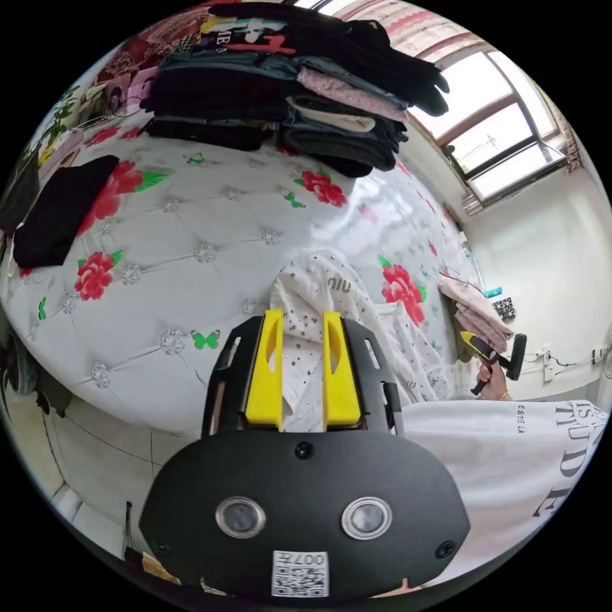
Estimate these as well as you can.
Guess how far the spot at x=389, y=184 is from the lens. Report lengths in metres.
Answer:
0.770 m
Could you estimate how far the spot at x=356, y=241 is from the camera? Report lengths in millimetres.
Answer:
440 mm
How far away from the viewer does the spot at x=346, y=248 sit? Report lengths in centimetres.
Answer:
40.8 cm
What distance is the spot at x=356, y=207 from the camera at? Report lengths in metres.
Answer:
0.506 m
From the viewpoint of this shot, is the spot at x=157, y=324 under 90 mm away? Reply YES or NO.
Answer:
NO
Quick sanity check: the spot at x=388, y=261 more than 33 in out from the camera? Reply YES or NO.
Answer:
NO
